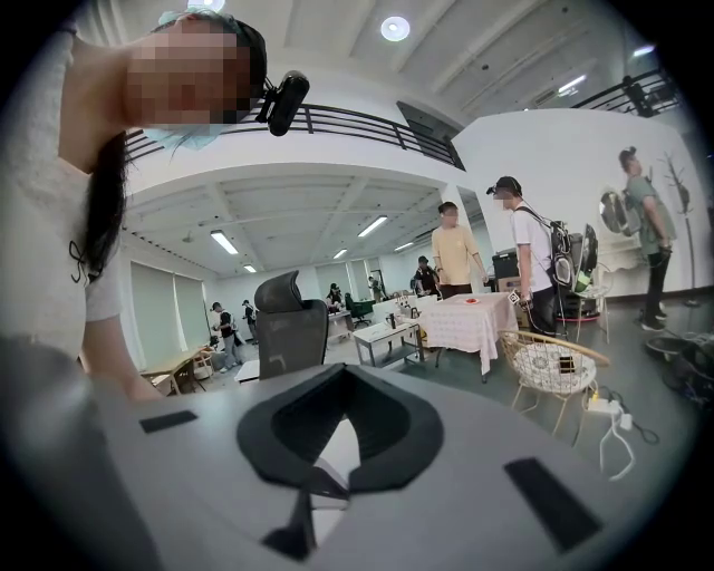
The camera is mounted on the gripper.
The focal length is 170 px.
Q1. The surface at (x=225, y=288) closer than the surface at (x=431, y=139)?
[A] Yes
[B] No
A1. B

Q2. camera to the surface at (x=382, y=190) distance pls
[A] 5.8 m
[B] 2.7 m
A2. B

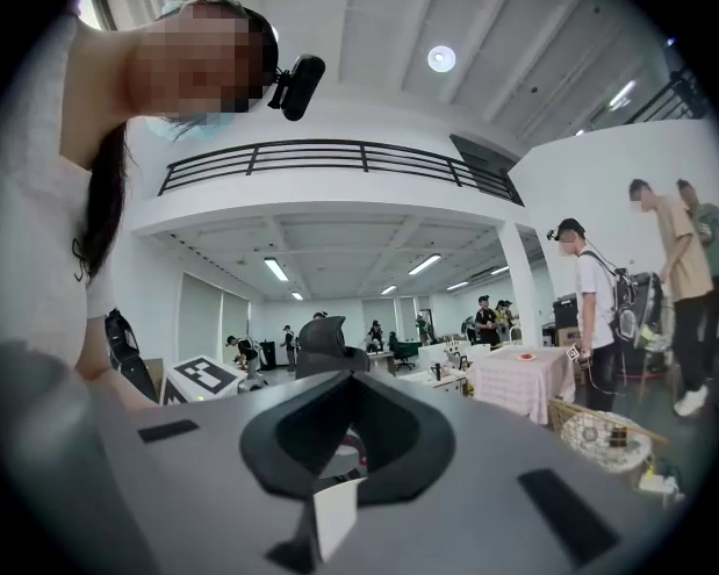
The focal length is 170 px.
Q3. The surface at (x=330, y=302) closer than the surface at (x=436, y=151)?
[A] Yes
[B] No
A3. B

Q4. camera to the surface at (x=496, y=290) distance pls
[A] 4.6 m
[B] 2.1 m
A4. A

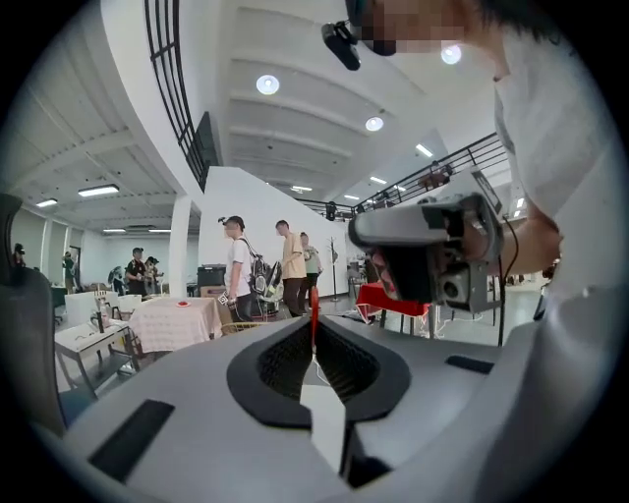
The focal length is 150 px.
Q5. The surface at (x=340, y=207) closer than the surface at (x=239, y=277)?
[A] No
[B] Yes
A5. A

Q6. camera to the surface at (x=294, y=224) distance pls
[A] 8.0 m
[B] 3.8 m
A6. B

